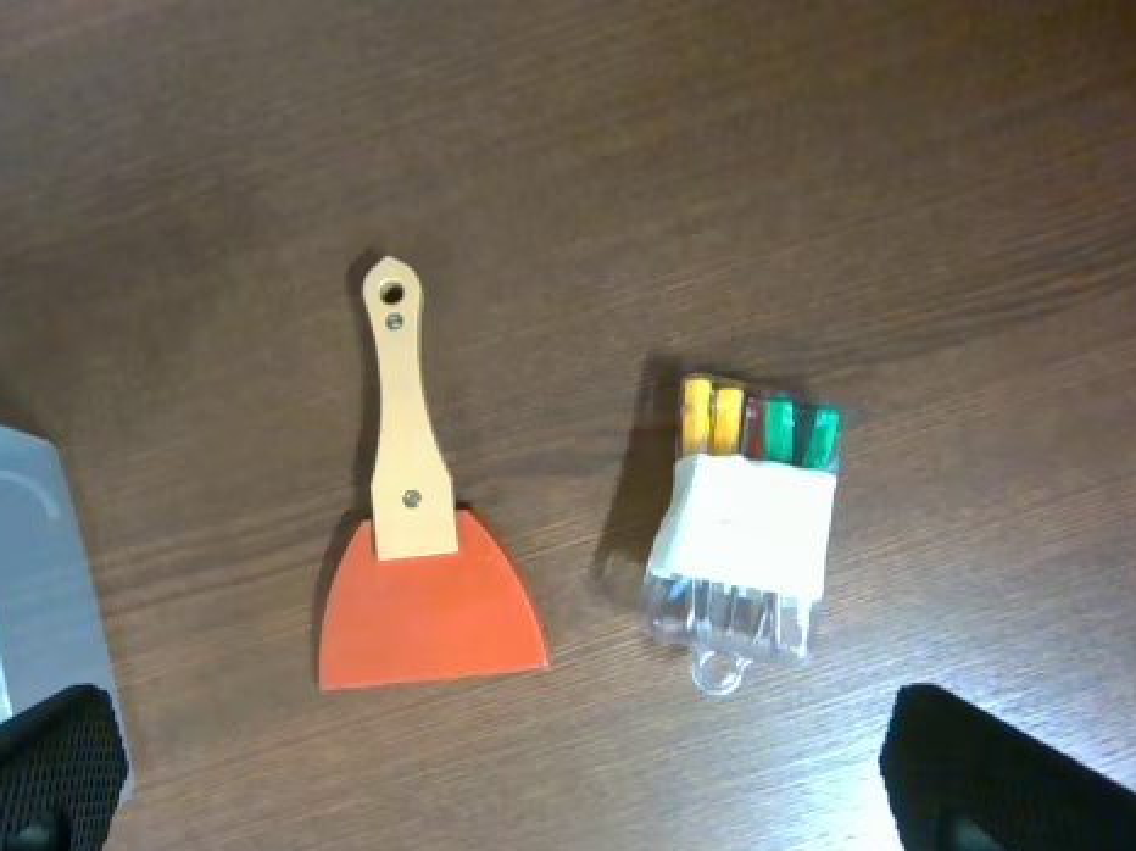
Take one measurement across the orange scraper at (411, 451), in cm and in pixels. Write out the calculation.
Actual span ≈ 18.2 cm
Edge pixels: (392, 258), (434, 678)
Span in pixels = √((434 - 392)² + (678 - 258)²) = 422 px
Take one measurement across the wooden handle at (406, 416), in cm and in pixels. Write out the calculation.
Actual span ≈ 12.8 cm
Edge pixels: (394, 259), (417, 555)
Span in pixels = √((417 - 394)² + (555 - 259)²) = 297 px
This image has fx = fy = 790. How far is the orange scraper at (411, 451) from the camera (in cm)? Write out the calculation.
Distance = focal length × actual span / span in pixels = 790 × 18.2 / 422 = 34.1 cm
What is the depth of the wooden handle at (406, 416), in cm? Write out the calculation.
Distance = focal length × actual span / span in pixels = 790 × 12.8 / 297 = 34.0 cm
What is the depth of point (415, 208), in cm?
36.5
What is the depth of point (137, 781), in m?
0.34
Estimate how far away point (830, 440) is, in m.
0.33
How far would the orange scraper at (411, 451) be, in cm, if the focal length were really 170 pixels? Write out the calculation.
Distance = focal length × actual span / span in pixels = 170 × 18.2 / 422 = 7.3 cm
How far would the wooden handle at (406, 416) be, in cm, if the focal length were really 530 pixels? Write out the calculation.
Distance = focal length × actual span / span in pixels = 530 × 12.8 / 297 = 22.8 cm
